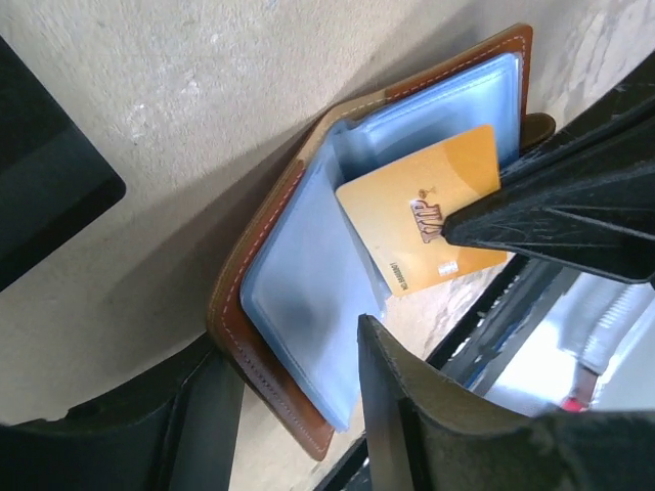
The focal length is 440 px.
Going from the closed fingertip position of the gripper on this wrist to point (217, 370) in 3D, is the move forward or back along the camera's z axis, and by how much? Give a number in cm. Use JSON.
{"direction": "back", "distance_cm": 4.7}

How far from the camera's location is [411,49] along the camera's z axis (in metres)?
0.159

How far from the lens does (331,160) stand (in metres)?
0.145

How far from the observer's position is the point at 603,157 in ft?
0.470

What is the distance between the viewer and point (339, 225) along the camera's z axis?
15.4cm

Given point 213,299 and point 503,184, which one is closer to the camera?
point 213,299

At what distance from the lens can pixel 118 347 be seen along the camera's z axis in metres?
0.129

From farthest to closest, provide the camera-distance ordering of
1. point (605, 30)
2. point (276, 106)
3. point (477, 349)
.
1. point (477, 349)
2. point (605, 30)
3. point (276, 106)

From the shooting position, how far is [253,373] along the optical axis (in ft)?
0.383

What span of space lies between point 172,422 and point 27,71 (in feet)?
0.216

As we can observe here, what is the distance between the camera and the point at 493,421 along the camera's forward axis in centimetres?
6.1

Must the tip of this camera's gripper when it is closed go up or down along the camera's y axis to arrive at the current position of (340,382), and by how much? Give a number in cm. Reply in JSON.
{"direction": "down", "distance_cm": 2.4}

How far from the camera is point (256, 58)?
4.73 inches

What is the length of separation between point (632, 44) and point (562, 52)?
11.2cm

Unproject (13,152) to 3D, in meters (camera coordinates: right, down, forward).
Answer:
(-0.058, -0.017, 0.080)

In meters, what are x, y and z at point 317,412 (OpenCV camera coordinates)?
(-0.003, 0.058, 0.152)

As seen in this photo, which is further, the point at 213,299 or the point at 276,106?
the point at 276,106

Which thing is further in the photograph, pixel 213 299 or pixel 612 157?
pixel 612 157

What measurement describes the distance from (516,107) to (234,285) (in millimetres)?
115

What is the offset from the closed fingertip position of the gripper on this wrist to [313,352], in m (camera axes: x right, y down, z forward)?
(0.004, 0.009, -0.006)

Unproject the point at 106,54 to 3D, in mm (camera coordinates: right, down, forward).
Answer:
(-48, -42, 96)

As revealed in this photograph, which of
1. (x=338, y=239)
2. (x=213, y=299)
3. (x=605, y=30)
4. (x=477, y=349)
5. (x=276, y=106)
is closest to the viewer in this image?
(x=213, y=299)

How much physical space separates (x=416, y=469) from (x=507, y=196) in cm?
12.2

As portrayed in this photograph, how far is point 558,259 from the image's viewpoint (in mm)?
171

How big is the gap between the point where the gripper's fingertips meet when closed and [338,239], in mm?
31

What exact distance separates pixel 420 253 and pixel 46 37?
0.140 meters

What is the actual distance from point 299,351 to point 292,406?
18 mm
